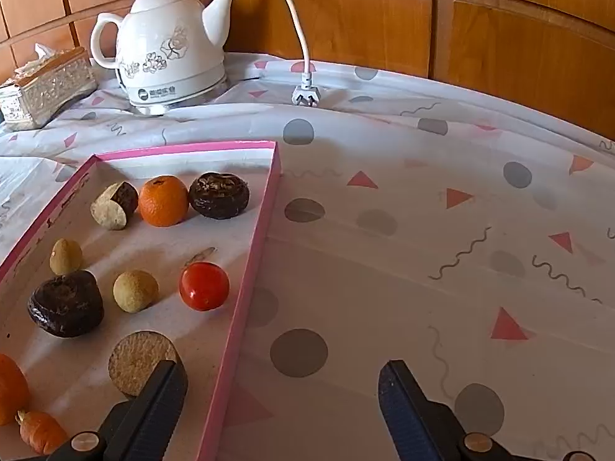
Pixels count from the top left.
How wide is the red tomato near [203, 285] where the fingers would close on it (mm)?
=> 29 mm.
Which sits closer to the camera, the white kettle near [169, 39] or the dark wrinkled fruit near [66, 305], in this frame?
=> The dark wrinkled fruit.
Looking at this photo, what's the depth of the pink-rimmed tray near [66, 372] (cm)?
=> 19.8 cm.
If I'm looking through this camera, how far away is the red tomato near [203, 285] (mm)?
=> 213 mm.
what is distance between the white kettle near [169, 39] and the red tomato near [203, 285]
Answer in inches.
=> 14.6 in.
